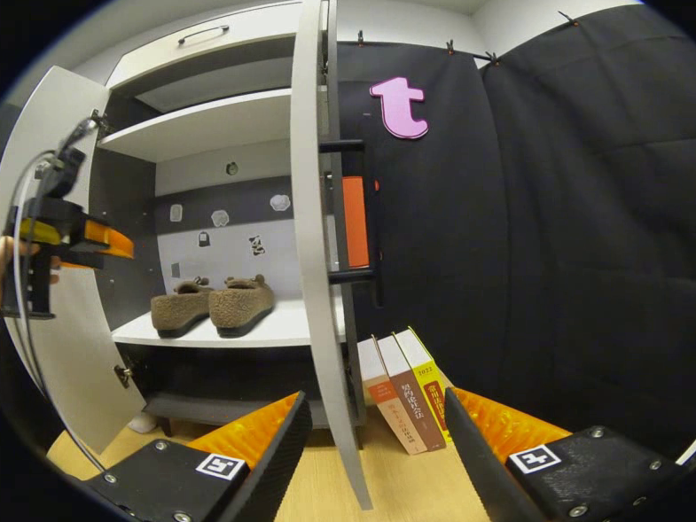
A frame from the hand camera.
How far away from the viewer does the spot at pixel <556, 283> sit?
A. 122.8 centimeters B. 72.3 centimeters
B. 72.3 centimeters
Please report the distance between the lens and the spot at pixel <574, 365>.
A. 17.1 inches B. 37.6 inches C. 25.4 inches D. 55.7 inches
C. 25.4 inches
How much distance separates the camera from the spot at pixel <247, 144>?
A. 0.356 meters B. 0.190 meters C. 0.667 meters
C. 0.667 meters
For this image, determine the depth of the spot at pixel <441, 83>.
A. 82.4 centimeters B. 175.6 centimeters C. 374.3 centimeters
A. 82.4 centimeters
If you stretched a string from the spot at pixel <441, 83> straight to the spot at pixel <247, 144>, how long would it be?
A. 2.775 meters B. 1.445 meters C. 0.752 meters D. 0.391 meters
C. 0.752 meters
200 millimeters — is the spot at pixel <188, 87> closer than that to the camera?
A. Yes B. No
B. No
